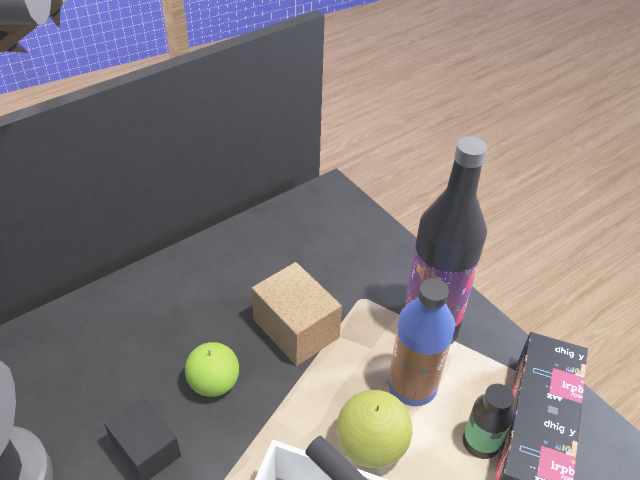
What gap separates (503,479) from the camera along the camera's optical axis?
2.312 ft

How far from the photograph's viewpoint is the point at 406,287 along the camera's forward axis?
37.58 inches

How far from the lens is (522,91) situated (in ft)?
8.994

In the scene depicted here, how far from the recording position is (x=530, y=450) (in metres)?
0.717

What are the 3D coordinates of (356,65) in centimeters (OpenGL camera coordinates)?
(15.1, 72.2, -284.4)

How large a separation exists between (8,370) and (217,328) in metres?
0.292

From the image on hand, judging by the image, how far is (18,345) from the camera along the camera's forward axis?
34.31 inches

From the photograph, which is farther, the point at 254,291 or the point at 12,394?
the point at 254,291

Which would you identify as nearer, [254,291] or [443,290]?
[443,290]

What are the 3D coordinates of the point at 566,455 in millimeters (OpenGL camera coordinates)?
(256, -224, -715)

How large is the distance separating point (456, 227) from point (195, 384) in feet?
1.138

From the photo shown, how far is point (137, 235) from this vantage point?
1031 millimetres

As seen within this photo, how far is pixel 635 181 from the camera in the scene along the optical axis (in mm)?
2374

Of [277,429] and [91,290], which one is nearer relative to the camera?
[277,429]

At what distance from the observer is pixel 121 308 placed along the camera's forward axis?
3.007ft

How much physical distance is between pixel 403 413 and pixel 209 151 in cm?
49.2

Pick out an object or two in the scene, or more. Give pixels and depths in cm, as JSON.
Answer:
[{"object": "box", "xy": [296, 313], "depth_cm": 83.3}]

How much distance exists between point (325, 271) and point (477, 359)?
0.241 meters
